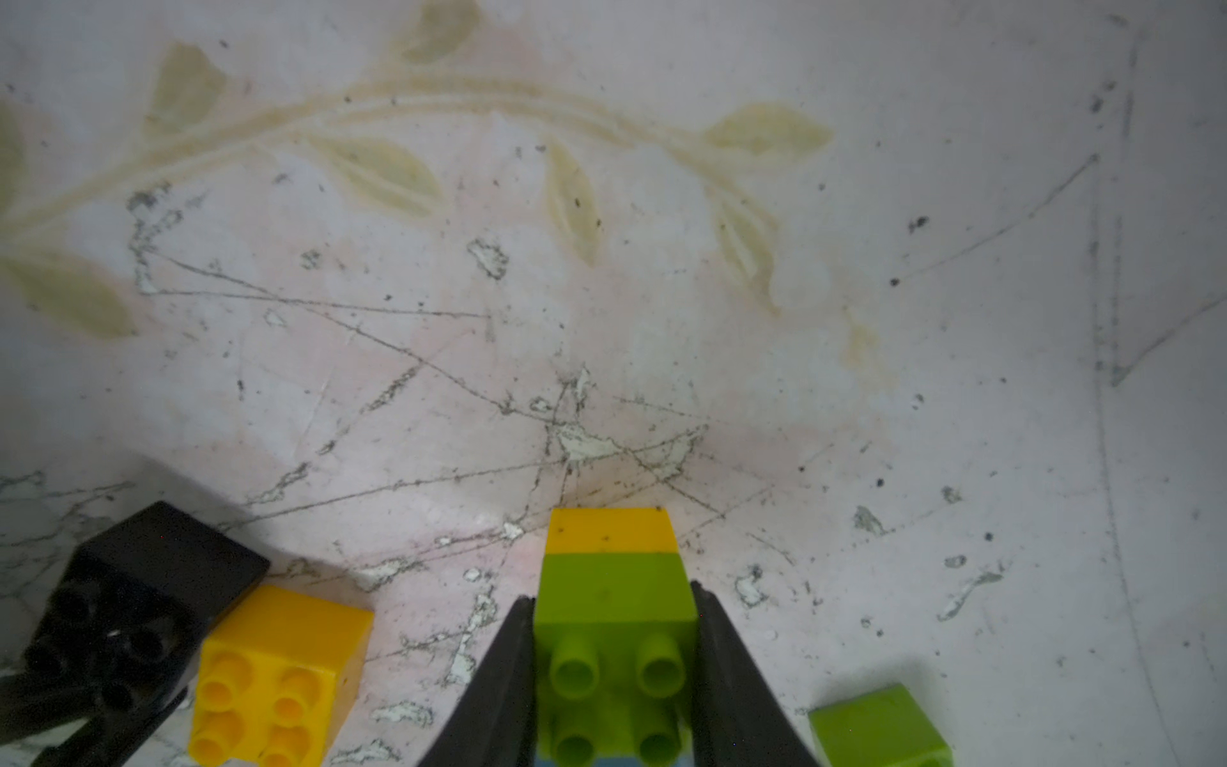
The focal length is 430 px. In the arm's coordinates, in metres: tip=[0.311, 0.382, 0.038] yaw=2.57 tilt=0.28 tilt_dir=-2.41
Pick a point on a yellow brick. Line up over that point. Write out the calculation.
Yellow brick: pixel (585, 531)
Where the gripper would land: (610, 624)
Error right in the picture ≈ -0.004 m
Error up in the picture ≈ 0.012 m
Picture right, in the arm's axes = (cos(yaw), sin(yaw)) = (cos(2.57), sin(2.57)) = (-0.841, 0.541)
Picture up, in the arm's axes = (-sin(yaw), cos(yaw)) = (-0.541, -0.841)
Move = error right * picture right + error up * picture up = -0.004 * (-0.841, 0.541) + 0.012 * (-0.541, -0.841) = (-0.003, -0.012) m
New position = tip + move = (0.311, 0.382) + (-0.003, -0.012) = (0.308, 0.370) m
Length of the move = sqrt((-0.003)^2 + (-0.012)^2) = 0.012 m
Lined up already (within 0.02 m)? 0.012 < 0.02, so yes
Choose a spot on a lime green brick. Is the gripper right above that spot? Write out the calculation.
Lime green brick: pixel (875, 730)
Where the gripper would land: (610, 624)
Error right in the picture ≈ 0.080 m
Error up in the picture ≈ -0.051 m
Picture right, in the arm's axes = (cos(yaw), sin(yaw)) = (cos(2.57), sin(2.57)) = (-0.841, 0.541)
Picture up, in the arm's axes = (-sin(yaw), cos(yaw)) = (-0.541, -0.841)
Move = error right * picture right + error up * picture up = 0.080 * (-0.841, 0.541) + (-0.051) * (-0.541, -0.841) = (-0.040, 0.086) m
New position = tip + move = (0.311, 0.382) + (-0.040, 0.086) = (0.271, 0.468) m
Length of the move = sqrt((-0.040)^2 + 0.086^2) = 0.095 m
Lined up (within 0.02 m)? 0.095 >= 0.02, so no
